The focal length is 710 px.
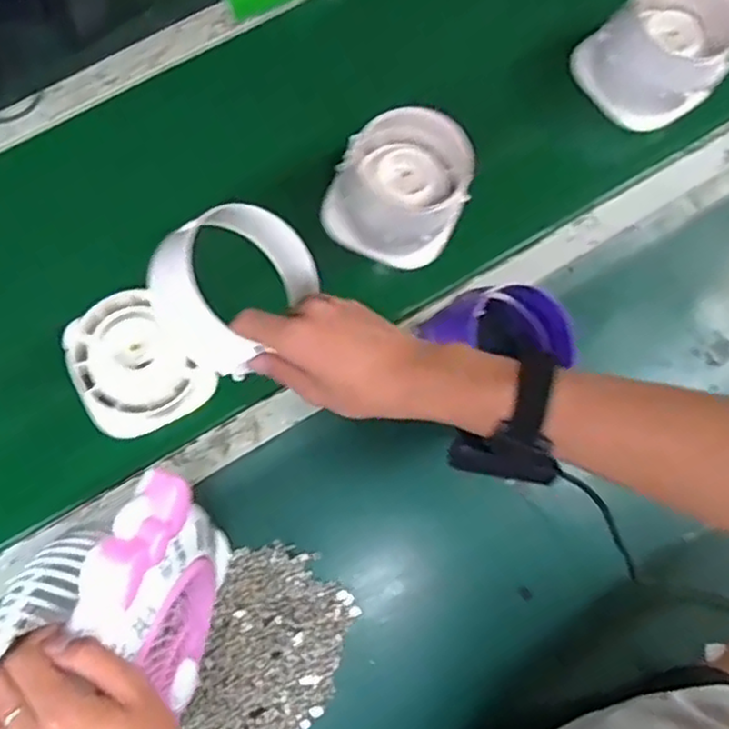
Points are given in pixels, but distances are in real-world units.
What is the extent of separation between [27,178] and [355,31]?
53.9 centimetres

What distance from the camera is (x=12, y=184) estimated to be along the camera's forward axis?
103.8 cm

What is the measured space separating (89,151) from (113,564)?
85.0cm

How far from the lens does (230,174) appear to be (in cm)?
110.6

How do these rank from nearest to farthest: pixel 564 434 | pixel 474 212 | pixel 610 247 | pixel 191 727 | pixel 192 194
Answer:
pixel 564 434, pixel 191 727, pixel 610 247, pixel 474 212, pixel 192 194

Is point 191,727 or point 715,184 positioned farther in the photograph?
point 715,184

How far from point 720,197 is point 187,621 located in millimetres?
754

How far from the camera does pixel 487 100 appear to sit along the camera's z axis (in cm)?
92.3

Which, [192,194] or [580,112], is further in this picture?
[192,194]

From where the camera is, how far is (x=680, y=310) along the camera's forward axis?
0.832 m

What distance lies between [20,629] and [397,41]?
0.808 m

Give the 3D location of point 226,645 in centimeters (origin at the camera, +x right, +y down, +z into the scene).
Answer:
(-12.9, 26.0, 64.1)

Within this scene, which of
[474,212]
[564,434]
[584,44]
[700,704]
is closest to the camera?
[564,434]

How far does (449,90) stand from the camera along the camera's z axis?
93.8 cm

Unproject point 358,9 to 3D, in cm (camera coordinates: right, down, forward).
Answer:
(-1.4, -45.0, 92.6)

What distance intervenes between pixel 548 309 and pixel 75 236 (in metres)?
0.771

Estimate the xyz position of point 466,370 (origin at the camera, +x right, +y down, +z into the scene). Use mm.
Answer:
(60, 4, 459)

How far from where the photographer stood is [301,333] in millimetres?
470

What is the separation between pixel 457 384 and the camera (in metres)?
0.456

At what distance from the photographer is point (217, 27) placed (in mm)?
837

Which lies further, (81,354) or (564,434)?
(81,354)

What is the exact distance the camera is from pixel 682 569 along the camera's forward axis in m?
0.748

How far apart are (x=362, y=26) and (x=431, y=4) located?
4.01 inches
